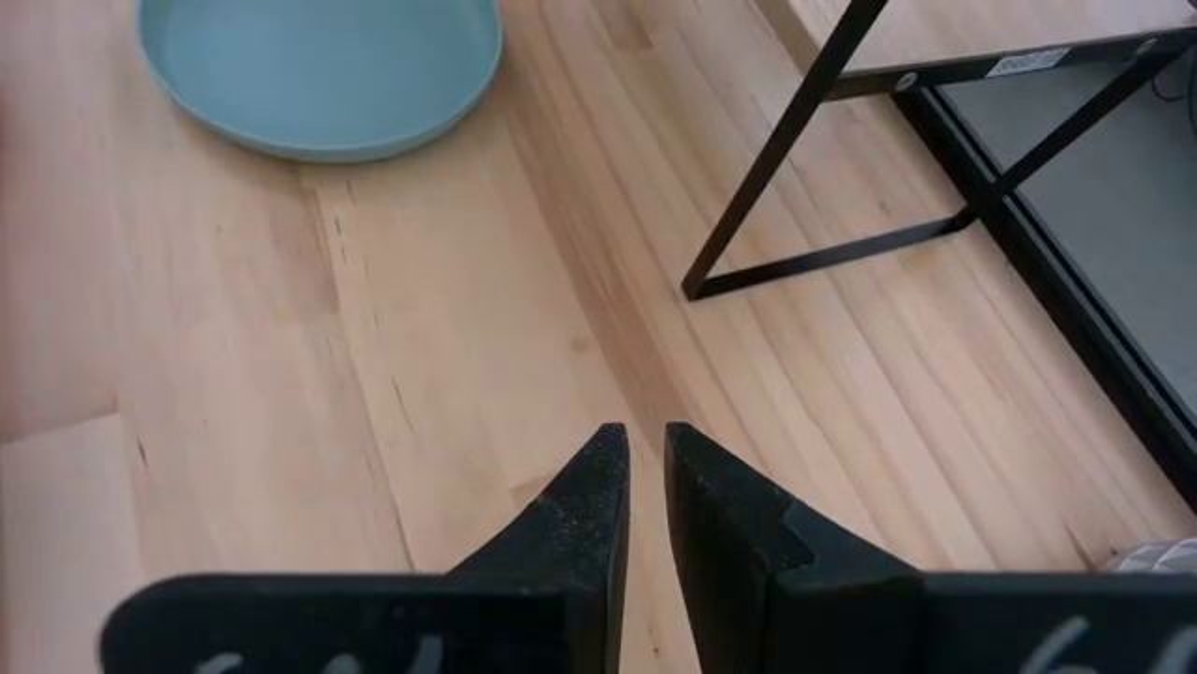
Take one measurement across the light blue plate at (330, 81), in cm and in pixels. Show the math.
Real size: about 16.4 cm
Edges: (161, 81), (490, 81)
Size in the image = 490 - 161 = 329 px
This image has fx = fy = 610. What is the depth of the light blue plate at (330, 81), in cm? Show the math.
Depth = focal length * real size / size in the image = 610 * 16.4 / 329 = 30.4 cm
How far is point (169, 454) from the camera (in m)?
0.238
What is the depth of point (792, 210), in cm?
35.7
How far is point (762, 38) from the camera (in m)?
0.419
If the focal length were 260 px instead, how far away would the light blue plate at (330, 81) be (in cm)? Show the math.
Depth = focal length * real size / size in the image = 260 * 16.4 / 329 = 13.0 cm
